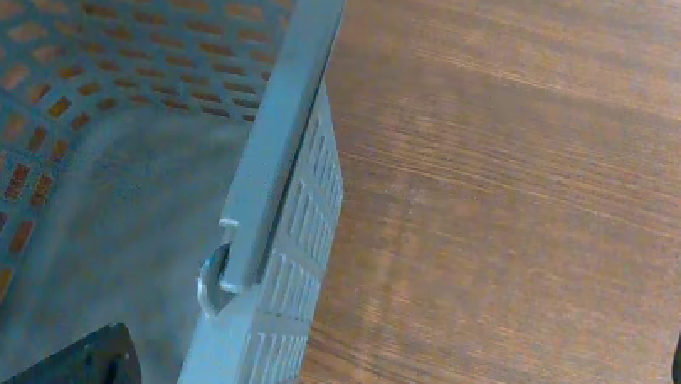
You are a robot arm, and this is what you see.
| the point at <584, 140> camera distance | 44 centimetres |
| the point at <108, 69> camera distance | 44 centimetres |
| the point at <431, 176> camera distance | 46 centimetres |
| the point at <622, 160> camera distance | 43 centimetres |
| the point at <110, 270> camera distance | 47 centimetres |
